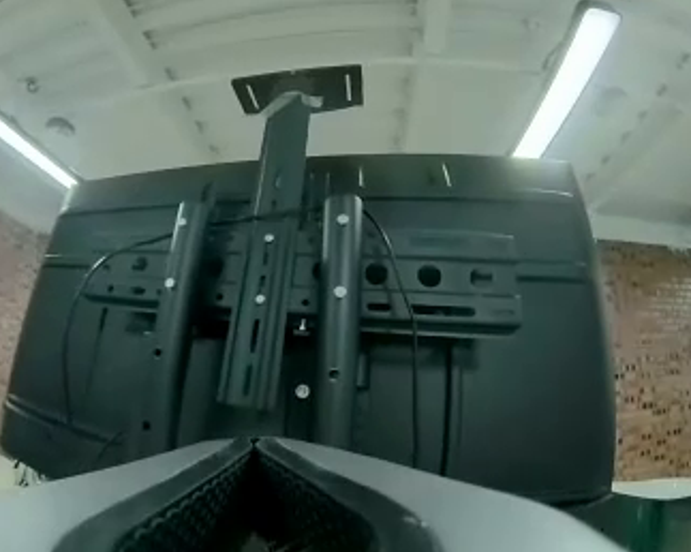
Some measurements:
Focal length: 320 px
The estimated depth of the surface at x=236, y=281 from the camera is 414 millimetres.
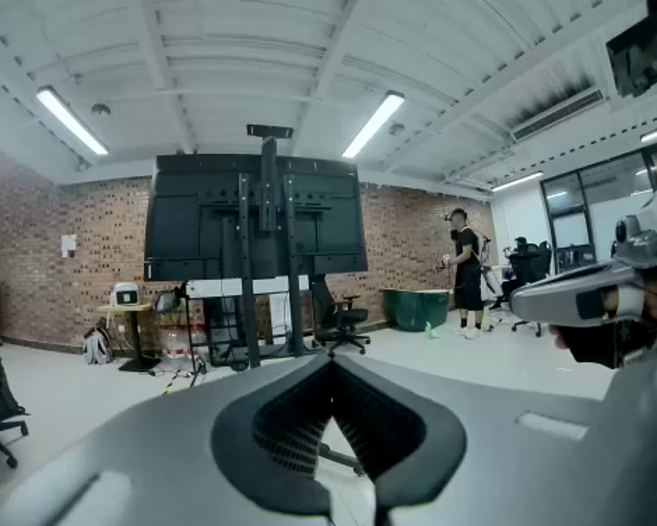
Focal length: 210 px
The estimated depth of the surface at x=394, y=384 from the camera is 73 millimetres.
